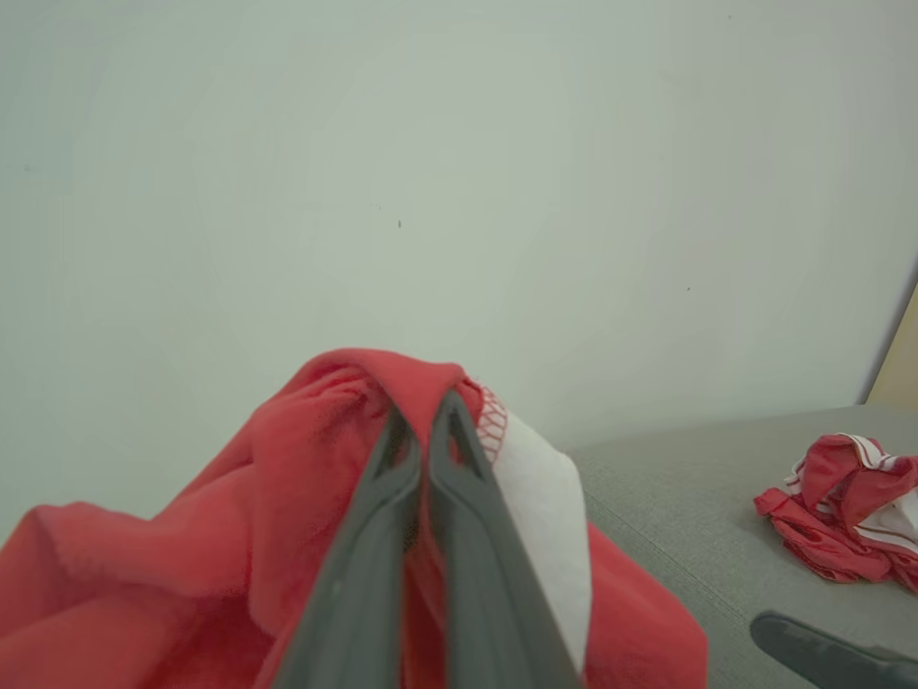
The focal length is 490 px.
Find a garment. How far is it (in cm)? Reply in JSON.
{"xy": [865, 513], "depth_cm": 45.1}
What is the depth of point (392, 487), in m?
0.087
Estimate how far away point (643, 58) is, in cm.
63.6
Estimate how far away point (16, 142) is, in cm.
42.0
